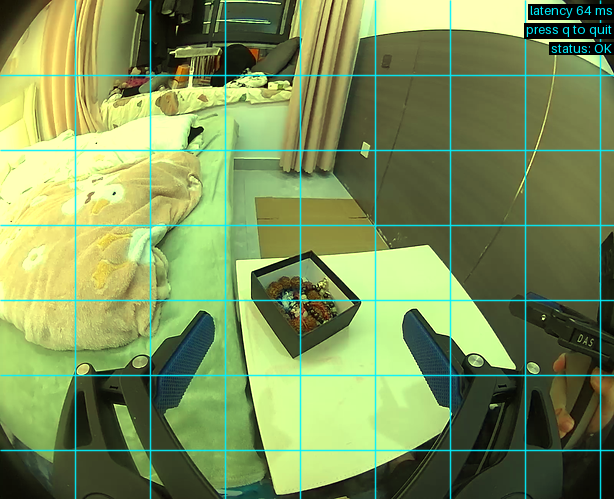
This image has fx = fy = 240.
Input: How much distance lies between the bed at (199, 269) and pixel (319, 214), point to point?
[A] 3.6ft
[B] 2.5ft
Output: [A] 3.6ft
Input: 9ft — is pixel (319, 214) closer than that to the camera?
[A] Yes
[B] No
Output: [A] Yes
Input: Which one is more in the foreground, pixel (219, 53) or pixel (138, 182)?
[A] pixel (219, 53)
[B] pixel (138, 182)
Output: [B] pixel (138, 182)
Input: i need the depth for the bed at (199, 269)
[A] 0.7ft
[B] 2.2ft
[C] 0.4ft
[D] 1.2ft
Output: [D] 1.2ft
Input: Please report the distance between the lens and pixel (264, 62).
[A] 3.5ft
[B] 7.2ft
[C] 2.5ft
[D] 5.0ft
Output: [D] 5.0ft
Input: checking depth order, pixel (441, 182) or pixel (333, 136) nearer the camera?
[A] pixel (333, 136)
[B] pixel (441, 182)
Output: [B] pixel (441, 182)
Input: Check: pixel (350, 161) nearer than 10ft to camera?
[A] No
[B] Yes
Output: [B] Yes
